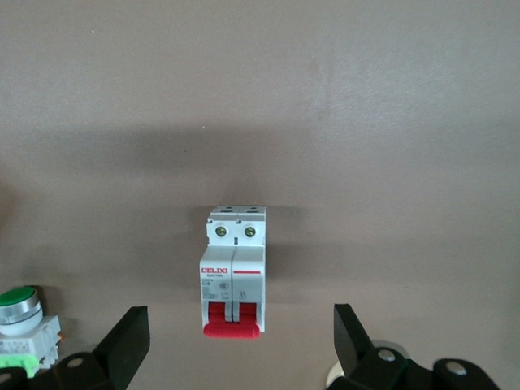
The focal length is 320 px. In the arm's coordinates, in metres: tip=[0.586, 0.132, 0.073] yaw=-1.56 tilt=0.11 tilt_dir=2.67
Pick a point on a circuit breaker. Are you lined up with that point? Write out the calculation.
Circuit breaker: pixel (233, 272)
Going straight down, the gripper lands at: (244, 294)
Gap right in the picture: about -0.006 m
Gap up in the picture: about 0.013 m
Picture right, in the arm's axes = (cos(yaw), sin(yaw)) = (cos(-1.56), sin(-1.56)) = (0.011, -1.000)
Picture up, in the arm's axes = (-sin(yaw), cos(yaw)) = (1.000, 0.011)
Move = gap right * picture right + gap up * picture up = -0.006 * (0.011, -1.000) + 0.013 * (1.000, 0.011) = (0.013, 0.006) m
Target = tip + move = (0.586, 0.132) + (0.013, 0.006) = (0.599, 0.138) m
Distance to move = sqrt(0.013^2 + 0.006^2) = 0.014 m
Lined up (within 0.02 m)? 0.014 < 0.02, so yes
